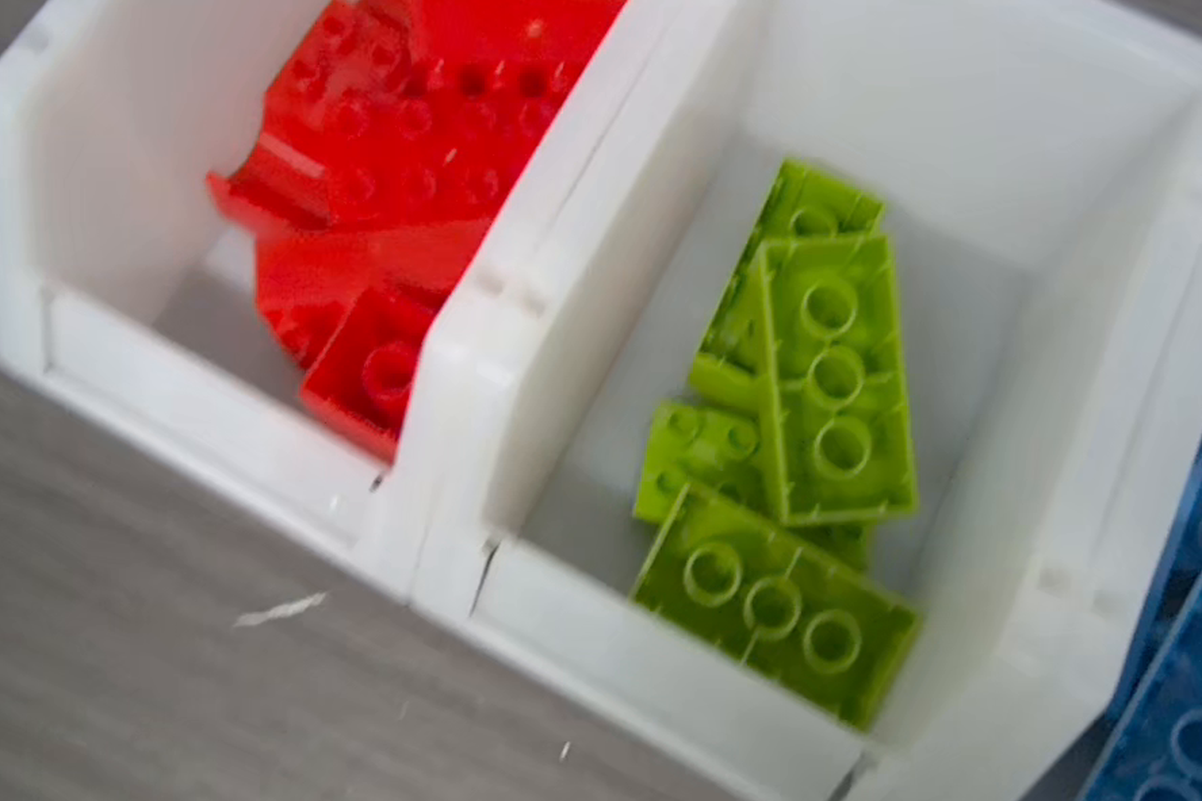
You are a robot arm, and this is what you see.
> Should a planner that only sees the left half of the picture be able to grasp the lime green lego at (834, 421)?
No
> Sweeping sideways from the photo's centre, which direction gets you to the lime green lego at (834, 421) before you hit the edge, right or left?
Right
